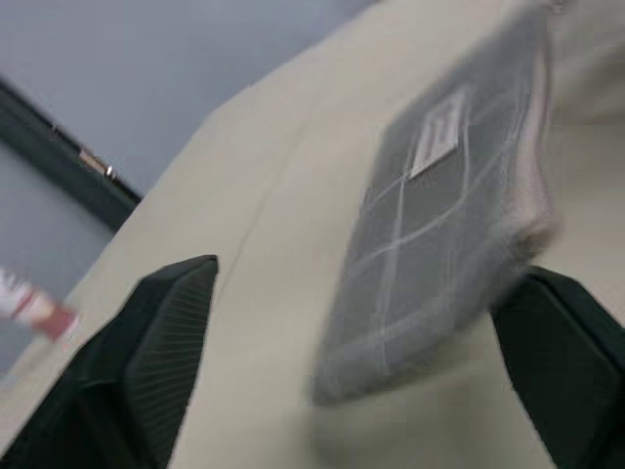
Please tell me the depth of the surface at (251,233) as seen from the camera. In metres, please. 0.335
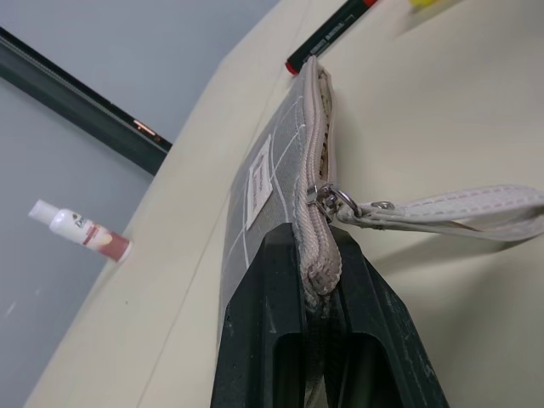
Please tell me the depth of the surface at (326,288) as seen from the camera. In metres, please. 0.065
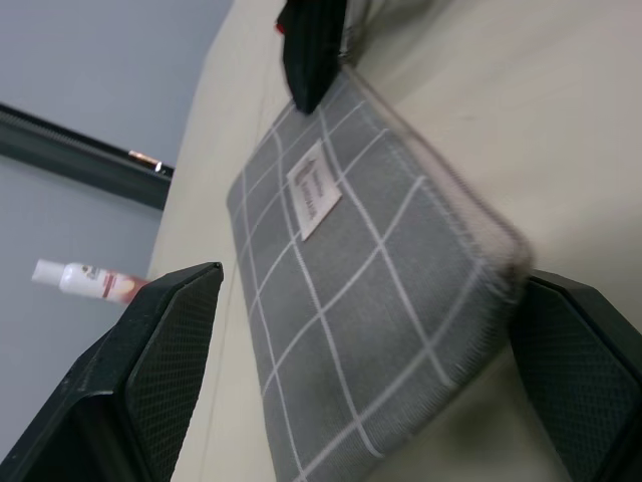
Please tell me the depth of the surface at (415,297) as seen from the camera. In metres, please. 0.100
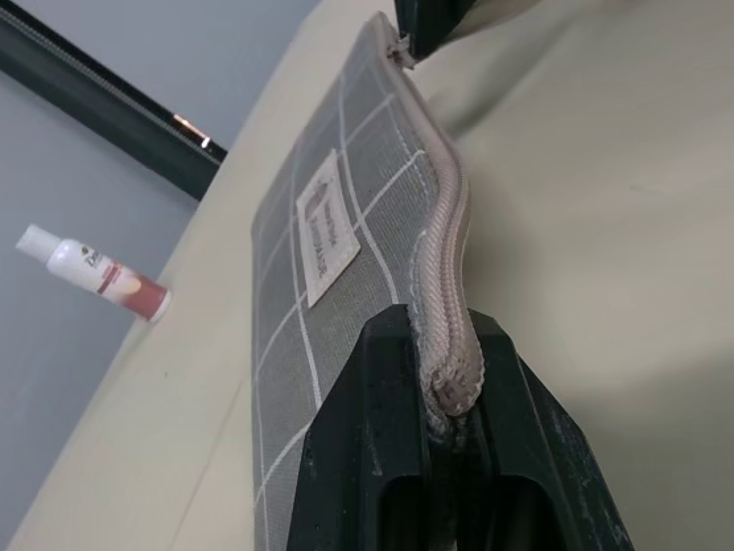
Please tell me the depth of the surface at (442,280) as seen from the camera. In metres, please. 0.080
